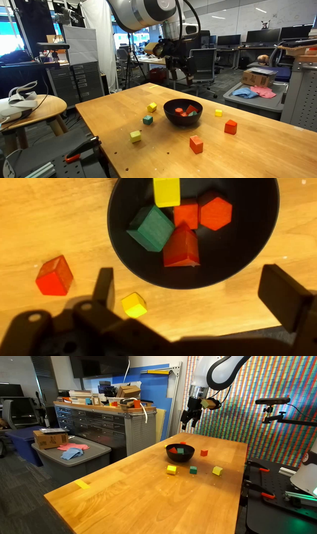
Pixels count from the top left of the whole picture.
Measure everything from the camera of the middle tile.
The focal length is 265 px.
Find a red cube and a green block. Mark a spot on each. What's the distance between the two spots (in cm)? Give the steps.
Red cube: pixel (186, 215), depth ≈ 30.5 cm
Green block: pixel (155, 228), depth ≈ 29.4 cm
Offset across the image ≈ 3.9 cm
Depth offset = 30.5 - 29.4 = 1.1 cm
Distance = sqrt(offset across the image^2 + depth offset^2) = sqrt(3.9^2 + 1.1^2) = 4.1 cm
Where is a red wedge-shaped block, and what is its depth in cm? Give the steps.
Pixel: (181, 249)
Edge pixels: (178, 226), (181, 266)
Size in pixels = sqrt((181 - 178)^2 + (266 - 226)^2) = 40 px
Actual size ≈ 4.7 cm
Depth = focal length * actual size / size in pixels = 265 * 4.7 / 40 = 31.1 cm
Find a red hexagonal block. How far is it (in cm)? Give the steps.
Pixel: (215, 214)
Edge pixels: (214, 191), (214, 230)
Size in pixels = 230 - 191 = 39 px
Actual size ≈ 4.3 cm
Depth = focal length * actual size / size in pixels = 265 * 4.3 / 39 = 29.2 cm
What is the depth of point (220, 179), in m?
0.294
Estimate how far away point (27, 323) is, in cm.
9.8
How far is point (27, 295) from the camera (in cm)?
38.2
